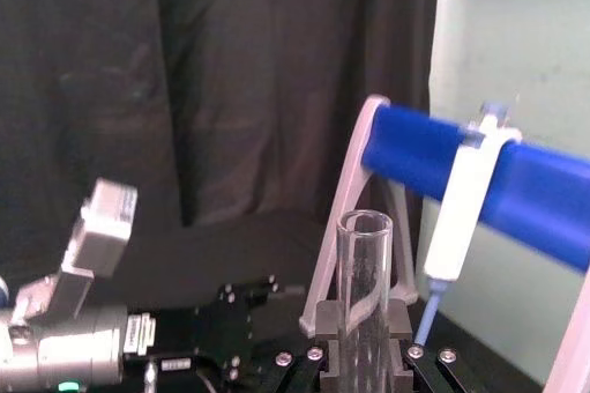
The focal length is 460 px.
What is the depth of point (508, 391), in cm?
47.3
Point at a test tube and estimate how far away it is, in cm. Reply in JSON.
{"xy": [353, 331], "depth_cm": 14.2}
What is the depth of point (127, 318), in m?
0.35
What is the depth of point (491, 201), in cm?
34.9
